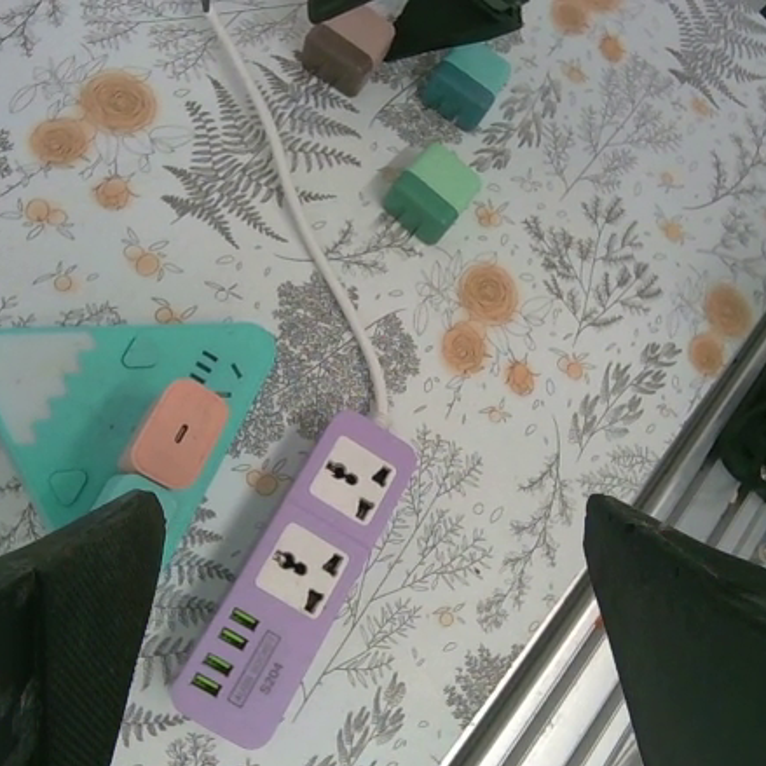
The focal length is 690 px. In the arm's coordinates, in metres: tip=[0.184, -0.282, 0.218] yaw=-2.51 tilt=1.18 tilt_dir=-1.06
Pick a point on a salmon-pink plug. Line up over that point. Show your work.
Salmon-pink plug: pixel (175, 437)
Going straight down, the gripper lands at: (266, 570)
Error right in the image ≈ -0.045 m
Error up in the image ≈ 0.047 m
Image right, in the arm's axes = (cos(yaw), sin(yaw)) = (cos(-2.51), sin(-2.51)) = (-0.807, -0.590)
Image up, in the arm's axes = (-sin(yaw), cos(yaw)) = (0.590, -0.807)
Move = error right · image right + error up · image up = -0.045 · (-0.807, -0.590) + 0.047 · (0.590, -0.807) = (0.064, -0.011) m
New position = tip + move = (0.184, -0.282) + (0.064, -0.011) = (0.248, -0.293) m
Distance to move = √(0.064² + (-0.011)²) = 0.065 m
Already lined up (within 0.02 m)? 0.065 ≥ 0.02, so no
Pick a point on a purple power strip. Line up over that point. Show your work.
Purple power strip: pixel (311, 576)
Going straight down, the gripper lands at: (266, 570)
Error right in the image ≈ 0.020 m
Error up in the image ≈ -0.003 m
Image right, in the arm's axes = (cos(yaw), sin(yaw)) = (cos(-2.51), sin(-2.51)) = (-0.807, -0.590)
Image up, in the arm's axes = (-sin(yaw), cos(yaw)) = (0.590, -0.807)
Move = error right · image right + error up · image up = 0.020 · (-0.807, -0.590) + (-0.003) · (0.590, -0.807) = (-0.018, -0.009) m
New position = tip + move = (0.184, -0.282) + (-0.018, -0.009) = (0.166, -0.291) m
Distance to move = √((-0.018)² + (-0.009)²) = 0.02012 m
Already lined up (within 0.02 m)? 0.02012 ≥ 0.02, so no
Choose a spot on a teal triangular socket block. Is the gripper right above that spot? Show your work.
Teal triangular socket block: pixel (41, 393)
Going straight down, the gripper lands at: (266, 570)
Error right in the image ≈ -0.103 m
Error up in the image ≈ 0.069 m
Image right, in the arm's axes = (cos(yaw), sin(yaw)) = (cos(-2.51), sin(-2.51)) = (-0.807, -0.590)
Image up, in the arm's axes = (-sin(yaw), cos(yaw)) = (0.590, -0.807)
Move = error right · image right + error up · image up = -0.103 · (-0.807, -0.590) + 0.069 · (0.590, -0.807) = (0.124, 0.005) m
New position = tip + move = (0.184, -0.282) + (0.124, 0.005) = (0.308, -0.277) m
Distance to move = √(0.124² + 0.005²) = 0.124 m
Lined up (within 0.02 m)? 0.124 ≥ 0.02, so no
